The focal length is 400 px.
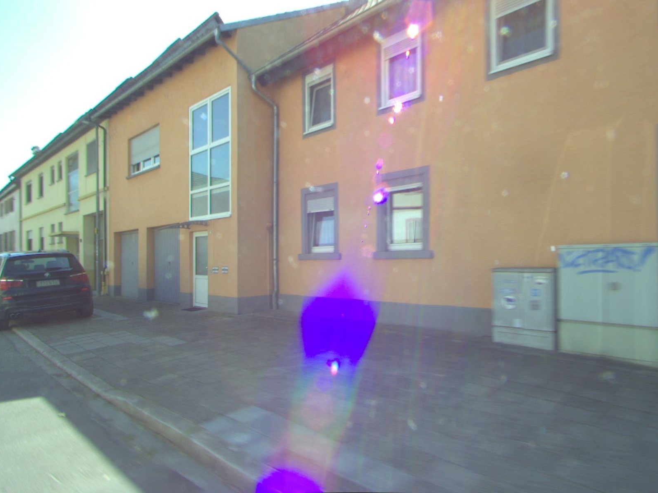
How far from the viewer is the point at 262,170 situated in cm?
1039

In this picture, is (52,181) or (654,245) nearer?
(654,245)

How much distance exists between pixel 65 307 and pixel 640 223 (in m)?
10.9

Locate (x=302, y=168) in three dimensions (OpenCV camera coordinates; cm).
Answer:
(-63, -183, 994)

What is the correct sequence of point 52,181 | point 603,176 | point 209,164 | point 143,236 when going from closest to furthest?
point 603,176 → point 209,164 → point 143,236 → point 52,181

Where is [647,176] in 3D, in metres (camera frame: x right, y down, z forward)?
(4.17, -0.89, 5.05)

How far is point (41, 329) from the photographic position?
8820 millimetres

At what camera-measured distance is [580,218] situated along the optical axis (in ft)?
18.4

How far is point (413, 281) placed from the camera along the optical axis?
7573mm

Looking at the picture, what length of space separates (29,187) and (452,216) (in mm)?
29471

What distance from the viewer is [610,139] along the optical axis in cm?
535

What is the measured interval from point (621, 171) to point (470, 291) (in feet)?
9.00

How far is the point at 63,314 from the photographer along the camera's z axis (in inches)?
427

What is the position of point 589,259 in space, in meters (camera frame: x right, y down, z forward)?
(3.42, 0.16, 5.11)

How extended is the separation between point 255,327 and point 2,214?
3701cm

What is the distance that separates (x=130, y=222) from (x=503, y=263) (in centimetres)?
1293

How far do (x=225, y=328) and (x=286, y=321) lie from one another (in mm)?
1257

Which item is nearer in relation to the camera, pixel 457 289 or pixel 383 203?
pixel 457 289

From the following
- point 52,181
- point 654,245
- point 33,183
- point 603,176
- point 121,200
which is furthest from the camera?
point 33,183

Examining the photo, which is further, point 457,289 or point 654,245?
point 457,289

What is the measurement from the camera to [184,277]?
1176 centimetres

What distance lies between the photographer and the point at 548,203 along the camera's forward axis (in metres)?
5.91

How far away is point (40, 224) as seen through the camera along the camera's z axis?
24.5 m
